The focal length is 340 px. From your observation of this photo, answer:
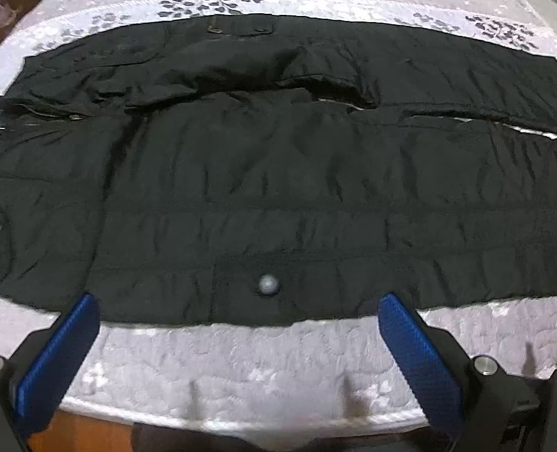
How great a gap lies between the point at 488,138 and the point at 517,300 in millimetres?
193

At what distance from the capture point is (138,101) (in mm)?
328

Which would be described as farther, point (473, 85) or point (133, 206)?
point (473, 85)

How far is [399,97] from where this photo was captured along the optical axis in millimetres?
372

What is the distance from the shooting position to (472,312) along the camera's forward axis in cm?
26.8

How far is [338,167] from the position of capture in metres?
0.317

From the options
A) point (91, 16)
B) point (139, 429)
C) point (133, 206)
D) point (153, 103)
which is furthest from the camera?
point (91, 16)

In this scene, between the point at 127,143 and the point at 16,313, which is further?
the point at 127,143

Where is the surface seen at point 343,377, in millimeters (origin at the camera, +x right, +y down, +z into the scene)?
(53, 120, 246)

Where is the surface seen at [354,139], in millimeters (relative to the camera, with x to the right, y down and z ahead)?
(79, -87, 333)

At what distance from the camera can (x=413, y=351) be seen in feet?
0.297

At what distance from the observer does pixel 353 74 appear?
357 millimetres

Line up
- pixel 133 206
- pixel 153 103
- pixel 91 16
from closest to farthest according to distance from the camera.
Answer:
pixel 133 206 < pixel 153 103 < pixel 91 16

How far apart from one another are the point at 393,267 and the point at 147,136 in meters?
0.269

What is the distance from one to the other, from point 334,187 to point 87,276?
233 millimetres

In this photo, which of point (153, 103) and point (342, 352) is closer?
point (342, 352)

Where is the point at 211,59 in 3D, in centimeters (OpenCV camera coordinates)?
(-7.2, -18.6, 34.0)

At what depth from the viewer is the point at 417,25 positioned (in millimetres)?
493

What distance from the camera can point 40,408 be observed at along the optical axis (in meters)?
0.060

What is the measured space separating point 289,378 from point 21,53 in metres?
0.704

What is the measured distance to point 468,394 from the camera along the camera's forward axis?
6.5 cm

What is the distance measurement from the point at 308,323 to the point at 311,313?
0.41 inches

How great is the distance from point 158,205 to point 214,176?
0.057m
